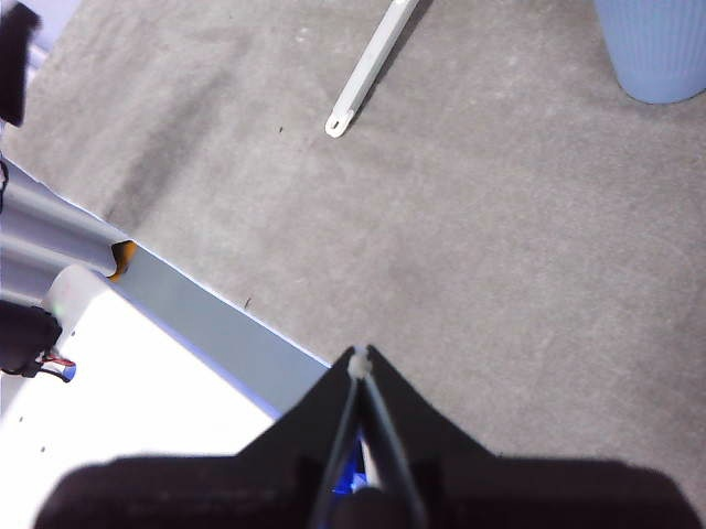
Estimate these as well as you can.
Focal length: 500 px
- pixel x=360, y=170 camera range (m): 0.385
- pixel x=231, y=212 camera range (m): 0.435
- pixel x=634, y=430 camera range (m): 0.253
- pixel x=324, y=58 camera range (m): 0.441
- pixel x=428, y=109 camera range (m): 0.374
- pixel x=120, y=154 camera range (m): 0.540
